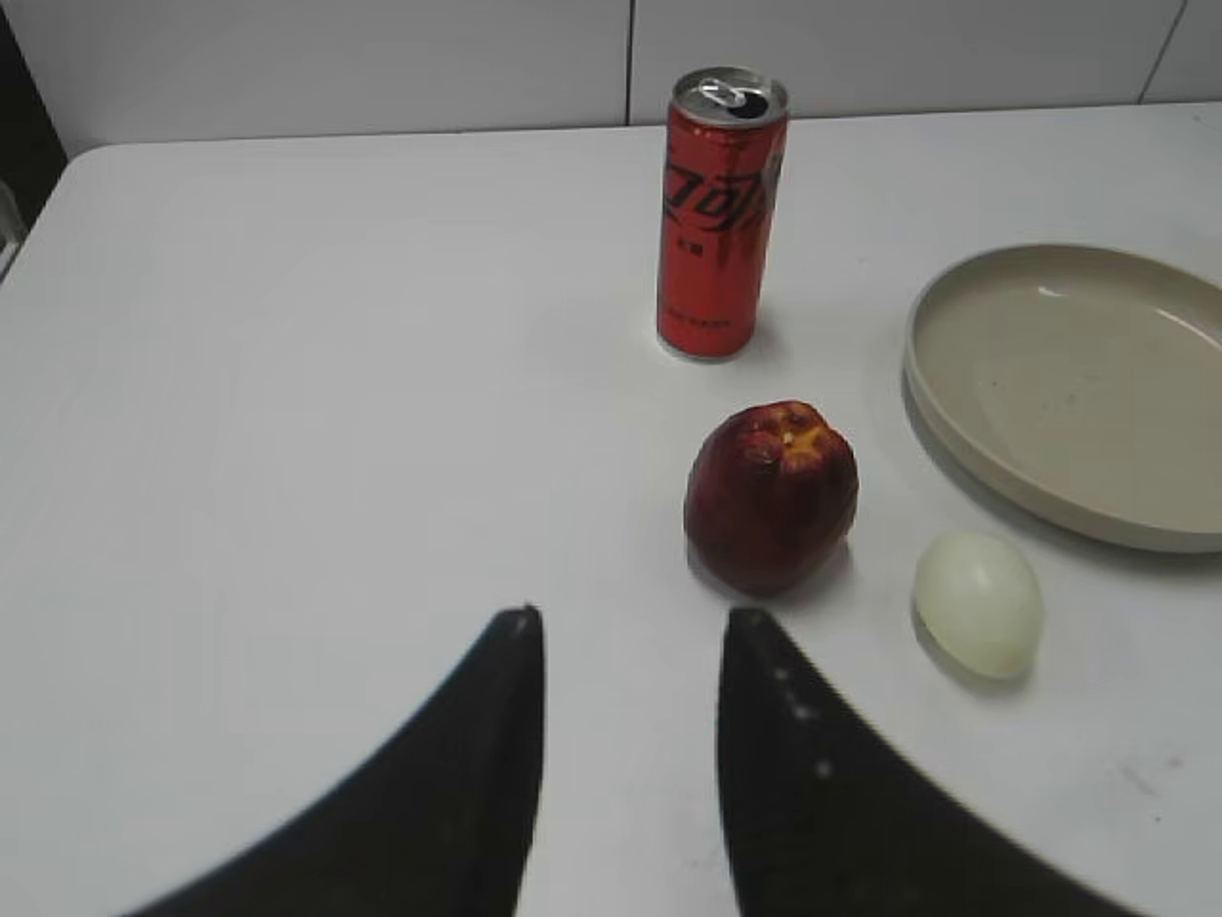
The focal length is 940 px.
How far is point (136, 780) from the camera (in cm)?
33.6
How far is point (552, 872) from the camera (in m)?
0.31
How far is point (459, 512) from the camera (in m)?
0.41
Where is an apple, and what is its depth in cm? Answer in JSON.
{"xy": [772, 495], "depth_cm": 33.6}
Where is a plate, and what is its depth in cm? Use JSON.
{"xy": [953, 409], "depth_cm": 44.2}
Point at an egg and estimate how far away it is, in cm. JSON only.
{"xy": [976, 602], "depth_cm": 33.5}
